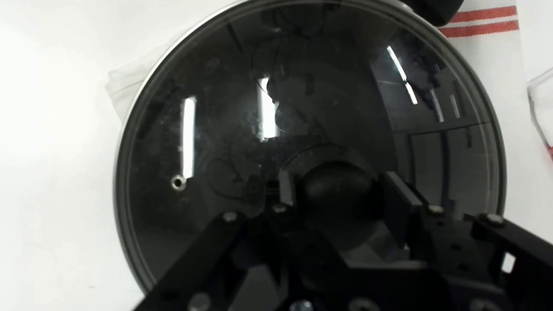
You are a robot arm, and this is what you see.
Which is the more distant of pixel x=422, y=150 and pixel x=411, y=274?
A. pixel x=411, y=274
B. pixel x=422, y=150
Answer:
B.
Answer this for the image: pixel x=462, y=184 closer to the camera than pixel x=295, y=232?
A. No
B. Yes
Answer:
A.
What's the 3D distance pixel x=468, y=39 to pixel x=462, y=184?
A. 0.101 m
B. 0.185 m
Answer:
B.
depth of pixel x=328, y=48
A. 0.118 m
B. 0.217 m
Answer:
B.
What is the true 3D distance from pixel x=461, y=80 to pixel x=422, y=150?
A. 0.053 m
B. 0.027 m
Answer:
A.
